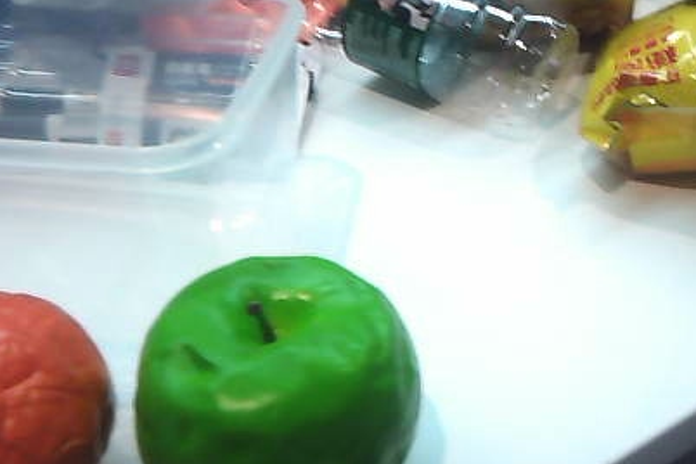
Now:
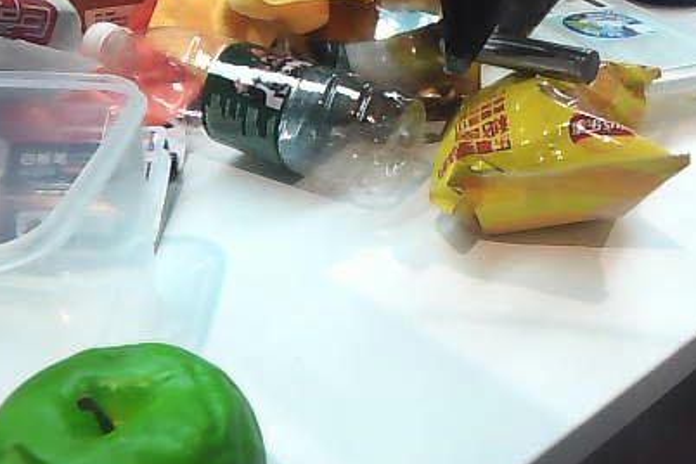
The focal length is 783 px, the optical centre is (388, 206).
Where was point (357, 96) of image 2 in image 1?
[510, 18]
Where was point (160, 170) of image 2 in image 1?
[298, 87]
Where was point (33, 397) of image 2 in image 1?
[199, 299]
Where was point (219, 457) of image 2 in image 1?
[382, 376]
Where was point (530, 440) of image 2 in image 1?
[688, 394]
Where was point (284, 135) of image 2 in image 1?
[425, 58]
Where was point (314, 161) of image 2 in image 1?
[452, 87]
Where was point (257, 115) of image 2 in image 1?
[399, 35]
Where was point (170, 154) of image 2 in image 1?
[308, 73]
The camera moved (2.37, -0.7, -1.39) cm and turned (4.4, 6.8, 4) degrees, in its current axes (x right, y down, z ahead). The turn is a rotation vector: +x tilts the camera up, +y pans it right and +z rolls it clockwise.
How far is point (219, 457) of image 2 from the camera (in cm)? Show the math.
In image 1: (382, 376)
Lens distortion: small
Corrected for the turn = (382, 376) rotated by (-4.4, -6.8, -4) degrees = (302, 445)
Disparity in x = 302 − 219 = 83 px
Pixels from centre = 302 − 388 = -86 px
Depth = (focal length × move right − pixels from centre × move ahead) / disparity = (783 × 2.37 − (-86) × (-1.39)) / 83 = (1855.71 − 119.54) / 83 = 1736.17 / 83 = 20.9 cm
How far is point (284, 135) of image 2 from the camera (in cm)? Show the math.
In image 1: (425, 58)
Lens distortion: small
Corrected for the turn = (425, 58) rotated by (-4.4, -6.8, -4) degrees = (324, 120)
Disparity in x = 324 − 284 = 40 px
Pixels from centre = 324 − 388 = -64 px
Depth = (focal length × move right − pixels from centre × move ahead) / disparity = (783 × 2.37 − (-64) × (-1.39)) / 40 = (1855.71 − 88.96) / 40 = 1766.75 / 40 = 44.2 cm
